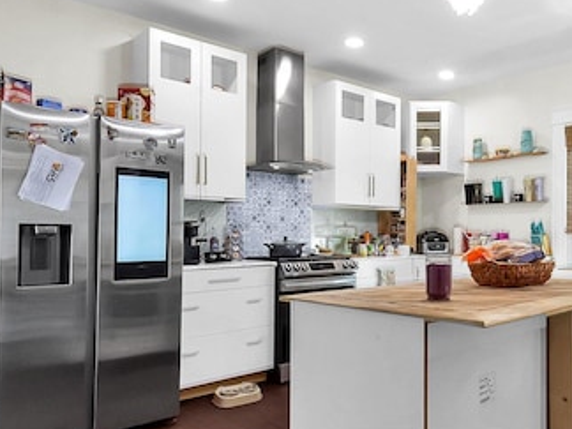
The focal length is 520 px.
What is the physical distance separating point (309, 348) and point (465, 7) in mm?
1572

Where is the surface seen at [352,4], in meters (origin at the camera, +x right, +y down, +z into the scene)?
(0.49, -1.48, 3.72)

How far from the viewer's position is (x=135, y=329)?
10.2ft

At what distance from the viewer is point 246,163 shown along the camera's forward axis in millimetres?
4491

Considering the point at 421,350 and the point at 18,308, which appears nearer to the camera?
the point at 421,350

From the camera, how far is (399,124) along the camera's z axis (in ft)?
17.7

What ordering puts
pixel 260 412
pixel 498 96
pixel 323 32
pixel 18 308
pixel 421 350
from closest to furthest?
pixel 421 350
pixel 18 308
pixel 260 412
pixel 323 32
pixel 498 96

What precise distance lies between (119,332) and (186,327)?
0.58 meters

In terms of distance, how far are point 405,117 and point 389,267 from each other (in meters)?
1.93

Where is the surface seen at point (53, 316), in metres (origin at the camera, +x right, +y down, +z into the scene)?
(-1.19, 0.55, 2.88)

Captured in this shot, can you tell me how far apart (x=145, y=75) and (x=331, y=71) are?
202 cm

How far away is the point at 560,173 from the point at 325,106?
91.5 inches

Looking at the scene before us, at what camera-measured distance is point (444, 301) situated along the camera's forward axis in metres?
1.53

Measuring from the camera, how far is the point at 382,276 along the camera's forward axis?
4739 mm

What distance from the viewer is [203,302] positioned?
365cm

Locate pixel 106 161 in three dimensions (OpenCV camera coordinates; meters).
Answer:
(-0.97, -0.29, 3.07)

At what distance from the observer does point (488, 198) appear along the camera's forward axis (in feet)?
17.0

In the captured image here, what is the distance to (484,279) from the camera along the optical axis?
1963mm

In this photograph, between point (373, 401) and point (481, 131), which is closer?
point (373, 401)

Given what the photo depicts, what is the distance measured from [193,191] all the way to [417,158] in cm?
267

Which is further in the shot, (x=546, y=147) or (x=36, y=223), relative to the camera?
(x=546, y=147)

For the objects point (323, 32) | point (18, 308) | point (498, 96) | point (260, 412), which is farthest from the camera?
point (498, 96)

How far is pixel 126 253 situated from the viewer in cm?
313
